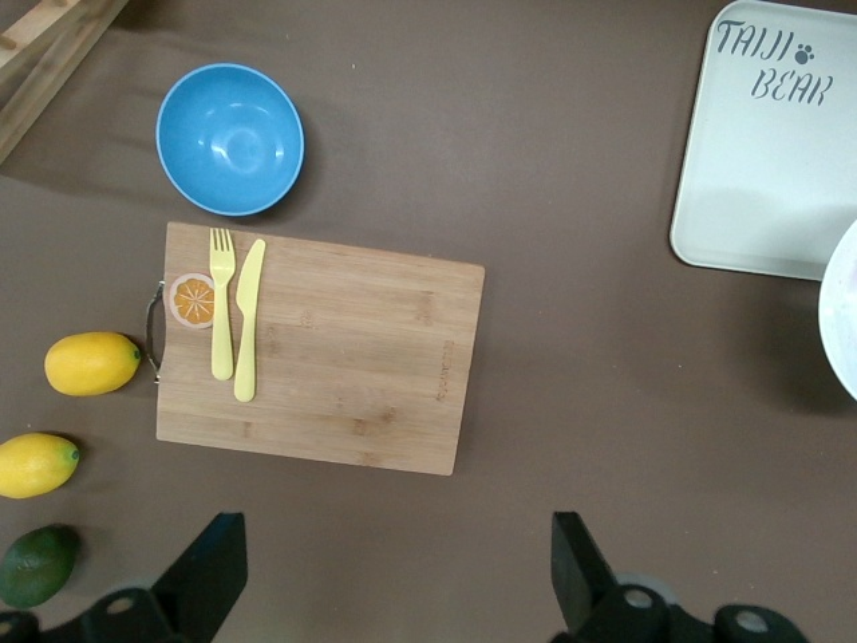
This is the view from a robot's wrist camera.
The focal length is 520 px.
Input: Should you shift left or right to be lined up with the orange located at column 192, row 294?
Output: Left.
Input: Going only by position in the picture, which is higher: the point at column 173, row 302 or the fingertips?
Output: The point at column 173, row 302.
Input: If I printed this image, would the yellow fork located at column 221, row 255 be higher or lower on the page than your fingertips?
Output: Higher.
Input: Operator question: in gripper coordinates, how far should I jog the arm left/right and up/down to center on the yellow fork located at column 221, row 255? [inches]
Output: Left by 8.1in; up by 4.1in.
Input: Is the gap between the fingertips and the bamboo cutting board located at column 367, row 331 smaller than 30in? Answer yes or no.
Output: Yes.
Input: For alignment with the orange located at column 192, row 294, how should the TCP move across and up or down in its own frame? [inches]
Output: Left by 9.4in; up by 2.5in.
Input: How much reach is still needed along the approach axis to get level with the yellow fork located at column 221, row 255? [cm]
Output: About 37.3cm.
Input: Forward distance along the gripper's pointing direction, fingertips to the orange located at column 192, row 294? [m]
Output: About 0.376m.
